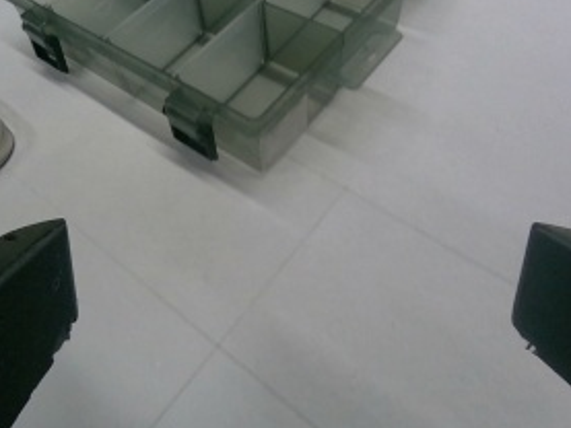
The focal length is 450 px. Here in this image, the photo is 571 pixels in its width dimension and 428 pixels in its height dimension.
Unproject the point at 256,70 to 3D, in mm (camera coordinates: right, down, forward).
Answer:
(-16, -80, 249)

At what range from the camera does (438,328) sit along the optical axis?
0.183 metres

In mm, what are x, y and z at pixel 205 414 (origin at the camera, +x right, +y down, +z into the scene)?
(-31, 78, 171)

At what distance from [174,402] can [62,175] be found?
13.2 cm

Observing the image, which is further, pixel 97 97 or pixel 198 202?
pixel 97 97

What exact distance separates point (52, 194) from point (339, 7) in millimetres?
198

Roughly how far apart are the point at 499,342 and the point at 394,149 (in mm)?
98

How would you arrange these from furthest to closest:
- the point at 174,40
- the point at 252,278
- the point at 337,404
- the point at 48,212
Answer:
the point at 174,40
the point at 48,212
the point at 252,278
the point at 337,404

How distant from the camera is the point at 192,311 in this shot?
19.1cm

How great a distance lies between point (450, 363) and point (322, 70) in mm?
131

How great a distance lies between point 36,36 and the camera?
0.789 feet

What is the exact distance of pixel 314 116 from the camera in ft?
0.753

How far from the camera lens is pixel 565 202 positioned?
0.206 meters

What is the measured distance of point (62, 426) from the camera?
0.171 metres

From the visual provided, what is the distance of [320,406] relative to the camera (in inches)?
6.74

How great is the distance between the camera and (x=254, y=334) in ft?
0.607

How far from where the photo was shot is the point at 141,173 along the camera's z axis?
0.743 feet

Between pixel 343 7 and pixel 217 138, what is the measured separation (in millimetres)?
127

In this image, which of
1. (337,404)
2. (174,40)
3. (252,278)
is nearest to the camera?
(337,404)

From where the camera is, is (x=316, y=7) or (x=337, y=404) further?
(x=316, y=7)

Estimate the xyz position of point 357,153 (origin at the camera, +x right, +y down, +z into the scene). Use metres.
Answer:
(0.035, -0.030, 0.224)

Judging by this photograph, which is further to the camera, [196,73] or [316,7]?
[316,7]

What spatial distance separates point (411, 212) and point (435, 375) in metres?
0.070
